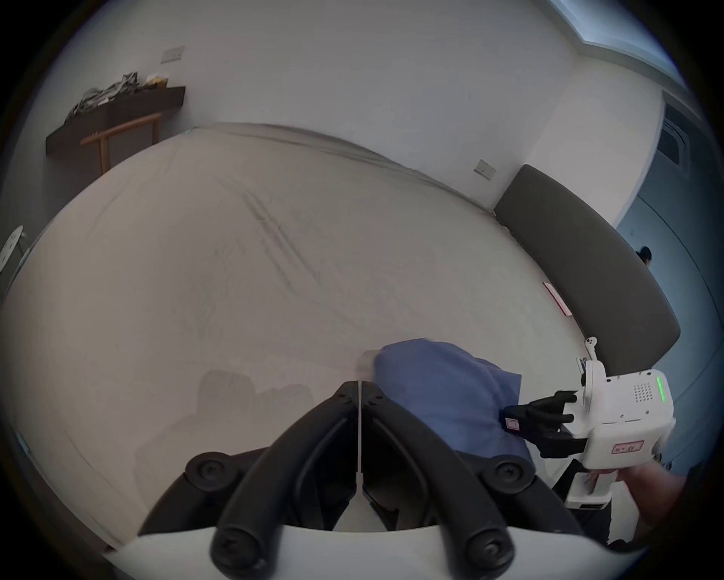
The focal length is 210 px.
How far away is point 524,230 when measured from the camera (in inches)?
44.27

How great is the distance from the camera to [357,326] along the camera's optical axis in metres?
0.26

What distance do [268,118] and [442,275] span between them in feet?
4.06

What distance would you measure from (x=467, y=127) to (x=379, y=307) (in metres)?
1.41

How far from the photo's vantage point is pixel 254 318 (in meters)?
0.21

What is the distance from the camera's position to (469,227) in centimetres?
77.2

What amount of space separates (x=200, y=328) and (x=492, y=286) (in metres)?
0.60

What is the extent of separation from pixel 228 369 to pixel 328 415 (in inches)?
5.73

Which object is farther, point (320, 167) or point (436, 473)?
point (320, 167)

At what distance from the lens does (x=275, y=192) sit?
402 mm

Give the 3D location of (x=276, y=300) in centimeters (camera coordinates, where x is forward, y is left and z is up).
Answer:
(23.6, 10.0, -1.1)

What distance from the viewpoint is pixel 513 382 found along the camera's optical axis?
23.1 centimetres

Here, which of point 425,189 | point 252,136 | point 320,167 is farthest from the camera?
point 425,189

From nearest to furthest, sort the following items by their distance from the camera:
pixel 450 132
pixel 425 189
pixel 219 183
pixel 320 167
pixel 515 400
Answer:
pixel 515 400
pixel 219 183
pixel 320 167
pixel 425 189
pixel 450 132

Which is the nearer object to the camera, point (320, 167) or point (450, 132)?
point (320, 167)

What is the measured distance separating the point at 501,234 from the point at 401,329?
1.10 metres

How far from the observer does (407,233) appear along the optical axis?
0.49 metres

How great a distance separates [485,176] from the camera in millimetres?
1242

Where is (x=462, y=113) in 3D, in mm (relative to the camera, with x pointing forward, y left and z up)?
(917, -609, 1079)

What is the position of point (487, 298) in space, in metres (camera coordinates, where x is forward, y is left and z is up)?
(0.435, -0.284, -0.018)

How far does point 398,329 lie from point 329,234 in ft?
0.66

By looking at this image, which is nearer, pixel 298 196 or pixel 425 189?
pixel 298 196

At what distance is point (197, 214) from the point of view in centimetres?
27.6
